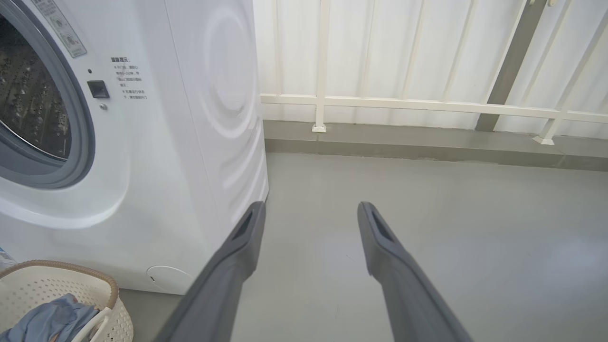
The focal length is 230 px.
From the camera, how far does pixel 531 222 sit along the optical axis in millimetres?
723

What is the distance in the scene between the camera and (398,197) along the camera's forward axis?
84.1 centimetres

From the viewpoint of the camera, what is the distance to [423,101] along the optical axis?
101.7 cm

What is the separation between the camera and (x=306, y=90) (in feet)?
3.602

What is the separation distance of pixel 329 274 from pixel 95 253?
49.3 centimetres

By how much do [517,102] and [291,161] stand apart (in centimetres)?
112.9

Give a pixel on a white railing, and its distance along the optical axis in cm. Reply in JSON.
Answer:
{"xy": [404, 102], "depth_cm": 101.3}

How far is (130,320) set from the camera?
438mm

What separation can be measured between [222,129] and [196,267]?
25.7 centimetres

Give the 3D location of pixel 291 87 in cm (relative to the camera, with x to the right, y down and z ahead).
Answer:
(-5.1, -39.3, 109.7)

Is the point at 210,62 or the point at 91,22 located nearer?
the point at 91,22

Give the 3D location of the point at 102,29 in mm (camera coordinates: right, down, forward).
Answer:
(-200, -142, 224)

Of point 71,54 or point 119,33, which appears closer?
point 119,33

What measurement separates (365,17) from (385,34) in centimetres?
10.8

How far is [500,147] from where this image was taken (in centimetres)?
105.5

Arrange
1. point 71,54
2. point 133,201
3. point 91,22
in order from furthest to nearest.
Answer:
1. point 133,201
2. point 71,54
3. point 91,22

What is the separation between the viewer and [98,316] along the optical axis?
1.133ft

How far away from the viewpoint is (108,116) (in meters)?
0.297
